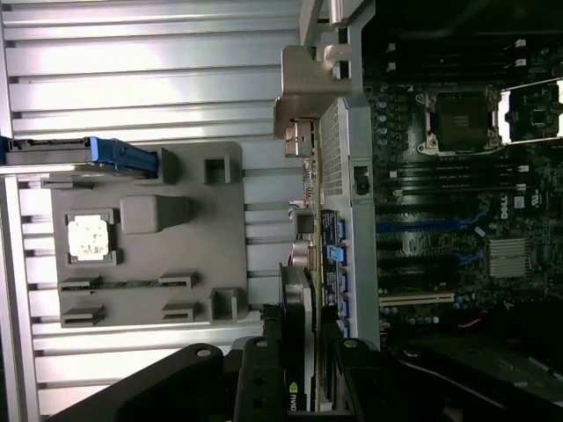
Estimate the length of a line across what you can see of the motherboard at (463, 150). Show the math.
Physical size ≈ 30.7 cm
Edges: (463, 39), (463, 310)
Apparent size = 310 - 39 = 271 px
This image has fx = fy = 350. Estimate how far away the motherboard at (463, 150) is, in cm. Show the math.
Depth = focal length · physical size / apparent size = 350 · 30.7 / 271 = 39.6 cm
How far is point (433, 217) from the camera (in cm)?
39.4
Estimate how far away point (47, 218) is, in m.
0.403
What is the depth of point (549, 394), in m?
0.270
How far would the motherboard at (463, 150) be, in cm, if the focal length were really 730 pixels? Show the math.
Depth = focal length · physical size / apparent size = 730 · 30.7 / 271 = 82.7 cm
